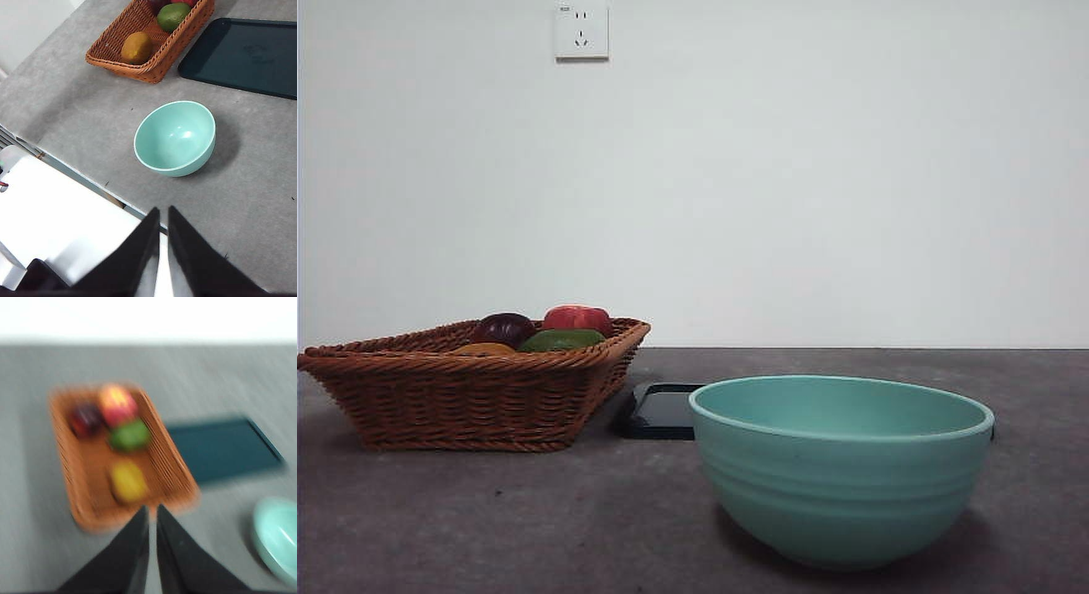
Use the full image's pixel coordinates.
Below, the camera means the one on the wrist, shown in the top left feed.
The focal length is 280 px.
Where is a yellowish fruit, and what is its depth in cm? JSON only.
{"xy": [137, 47], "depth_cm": 54.7}
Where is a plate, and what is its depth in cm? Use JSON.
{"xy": [269, 56], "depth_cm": 47.4}
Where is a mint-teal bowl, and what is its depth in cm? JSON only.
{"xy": [175, 139], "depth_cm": 45.6}
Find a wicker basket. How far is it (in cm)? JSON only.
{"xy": [114, 52], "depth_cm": 62.6}
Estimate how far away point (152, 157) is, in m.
0.431
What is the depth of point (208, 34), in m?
0.568
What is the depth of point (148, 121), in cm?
45.1
